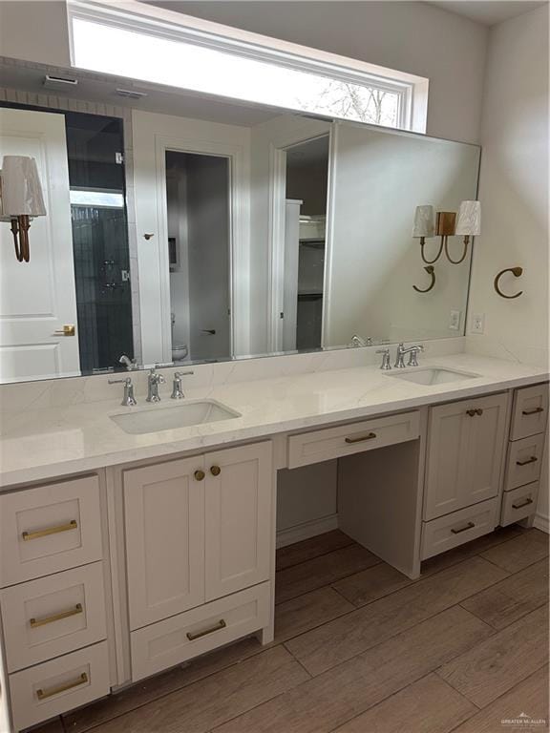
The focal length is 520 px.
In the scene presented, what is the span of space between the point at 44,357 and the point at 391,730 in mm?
1644

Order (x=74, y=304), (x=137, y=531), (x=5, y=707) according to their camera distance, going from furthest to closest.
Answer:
(x=74, y=304)
(x=137, y=531)
(x=5, y=707)

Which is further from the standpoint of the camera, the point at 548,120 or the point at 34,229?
the point at 548,120

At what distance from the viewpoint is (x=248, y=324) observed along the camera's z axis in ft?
7.47

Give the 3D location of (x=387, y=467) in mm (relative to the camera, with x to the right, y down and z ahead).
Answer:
(510, 458, 2381)

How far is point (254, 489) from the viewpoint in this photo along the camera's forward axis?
5.74 ft

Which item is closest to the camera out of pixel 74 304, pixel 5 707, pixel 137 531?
pixel 5 707

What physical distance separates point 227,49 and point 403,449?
183cm

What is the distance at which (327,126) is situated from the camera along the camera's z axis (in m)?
2.33

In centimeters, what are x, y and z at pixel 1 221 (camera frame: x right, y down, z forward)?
(-88, -47, 169)

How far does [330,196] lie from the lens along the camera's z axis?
2422 mm

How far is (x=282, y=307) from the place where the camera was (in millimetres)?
2348

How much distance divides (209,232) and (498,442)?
5.40ft

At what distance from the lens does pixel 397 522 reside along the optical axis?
2.36m

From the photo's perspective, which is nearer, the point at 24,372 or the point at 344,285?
the point at 24,372

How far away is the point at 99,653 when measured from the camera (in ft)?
5.12

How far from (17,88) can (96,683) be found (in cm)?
188

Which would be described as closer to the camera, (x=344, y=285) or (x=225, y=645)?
(x=225, y=645)

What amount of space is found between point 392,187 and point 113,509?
204cm

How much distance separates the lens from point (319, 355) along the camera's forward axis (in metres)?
2.48

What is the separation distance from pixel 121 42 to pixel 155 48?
0.43 feet

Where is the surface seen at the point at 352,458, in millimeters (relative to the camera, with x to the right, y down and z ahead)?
(386, 457, 2598)

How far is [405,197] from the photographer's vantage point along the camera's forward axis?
271cm
